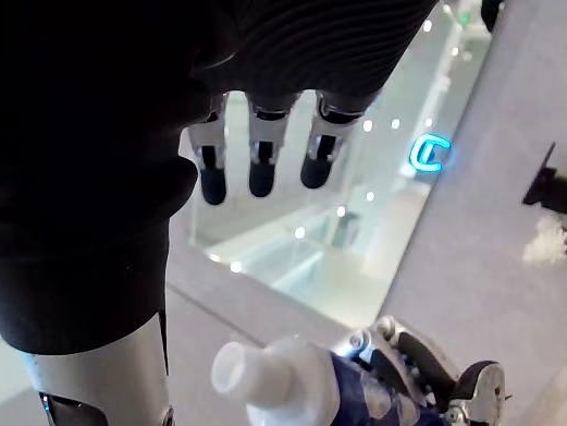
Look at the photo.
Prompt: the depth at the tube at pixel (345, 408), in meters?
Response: 0.165

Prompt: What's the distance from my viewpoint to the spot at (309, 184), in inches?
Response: 6.8

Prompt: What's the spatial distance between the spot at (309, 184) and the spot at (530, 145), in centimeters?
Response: 53.7

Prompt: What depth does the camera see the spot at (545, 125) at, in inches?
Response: 21.3

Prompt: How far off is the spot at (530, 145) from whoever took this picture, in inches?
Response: 21.8

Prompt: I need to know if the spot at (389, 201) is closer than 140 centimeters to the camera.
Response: yes

